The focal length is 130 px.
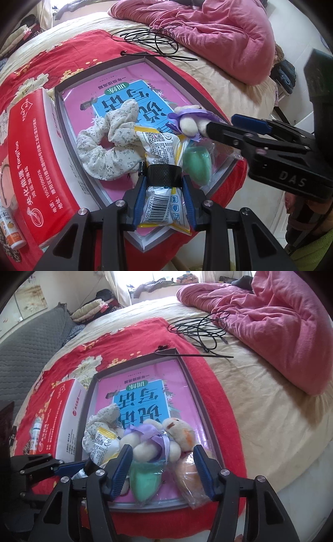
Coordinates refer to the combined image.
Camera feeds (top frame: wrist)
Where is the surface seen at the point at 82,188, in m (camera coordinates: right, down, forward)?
(-0.079, 0.041, 0.099)

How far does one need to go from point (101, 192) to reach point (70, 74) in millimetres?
291

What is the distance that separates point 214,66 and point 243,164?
0.35 metres

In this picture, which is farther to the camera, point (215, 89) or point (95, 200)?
point (215, 89)

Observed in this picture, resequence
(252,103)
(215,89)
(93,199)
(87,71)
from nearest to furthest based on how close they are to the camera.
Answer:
(93,199), (87,71), (215,89), (252,103)

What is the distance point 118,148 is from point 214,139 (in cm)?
9.7

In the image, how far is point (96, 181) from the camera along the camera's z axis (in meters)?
0.15

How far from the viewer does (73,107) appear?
0.585 ft

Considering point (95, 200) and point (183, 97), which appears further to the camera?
point (183, 97)

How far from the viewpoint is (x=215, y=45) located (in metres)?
0.29

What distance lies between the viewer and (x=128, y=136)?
121 mm

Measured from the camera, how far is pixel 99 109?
0.19 m

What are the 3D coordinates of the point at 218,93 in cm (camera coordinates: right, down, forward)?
(13.6, -13.3, 29.0)

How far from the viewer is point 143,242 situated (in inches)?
4.54

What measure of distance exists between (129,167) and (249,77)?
0.44 meters

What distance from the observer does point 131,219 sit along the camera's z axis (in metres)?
0.07

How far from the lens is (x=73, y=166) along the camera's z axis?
113 mm
